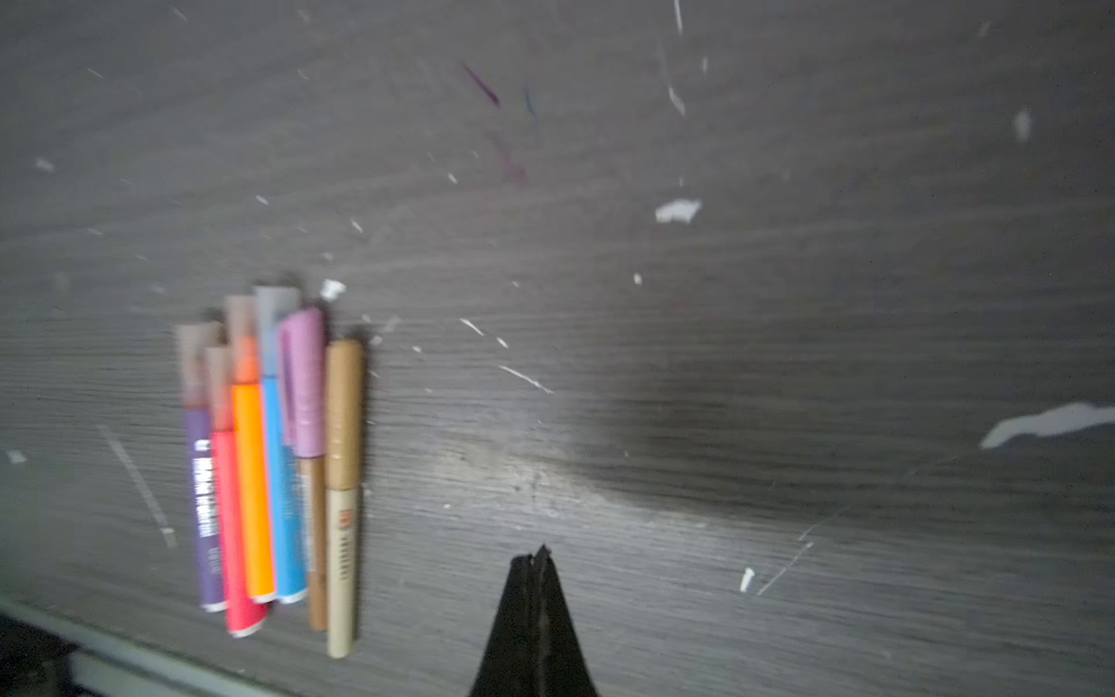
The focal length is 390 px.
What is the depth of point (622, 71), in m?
0.121
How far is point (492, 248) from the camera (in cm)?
14.0
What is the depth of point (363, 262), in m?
0.157
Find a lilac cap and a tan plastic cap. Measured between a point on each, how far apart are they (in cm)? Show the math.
Lilac cap: at (304, 327), depth ≈ 15.6 cm
Tan plastic cap: at (346, 352), depth ≈ 15.4 cm
Difference across the image ≈ 2.0 cm
Depth difference = 15.6 - 15.4 = 0.2 cm
Straight-line distance = √(difference across the image² + depth difference²) = √(2.0² + 0.2²) = 2.0 cm
